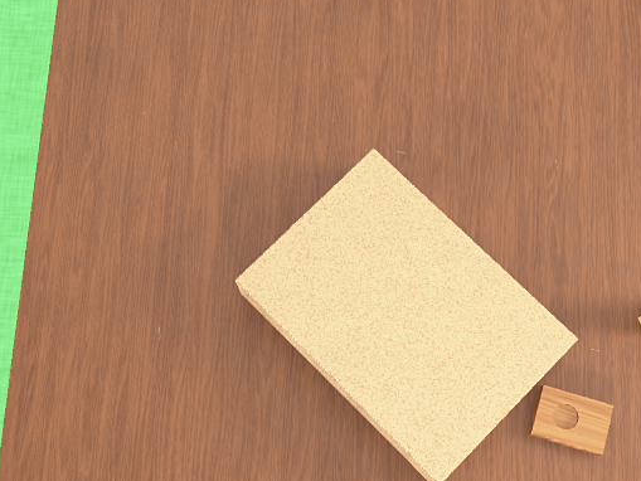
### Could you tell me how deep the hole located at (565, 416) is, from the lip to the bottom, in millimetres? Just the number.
5

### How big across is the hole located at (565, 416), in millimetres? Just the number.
22

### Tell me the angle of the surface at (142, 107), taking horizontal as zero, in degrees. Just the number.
0

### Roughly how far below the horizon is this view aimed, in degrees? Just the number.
75

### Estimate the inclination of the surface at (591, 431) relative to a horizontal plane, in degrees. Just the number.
0

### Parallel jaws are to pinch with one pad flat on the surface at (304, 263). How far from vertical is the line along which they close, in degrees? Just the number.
0

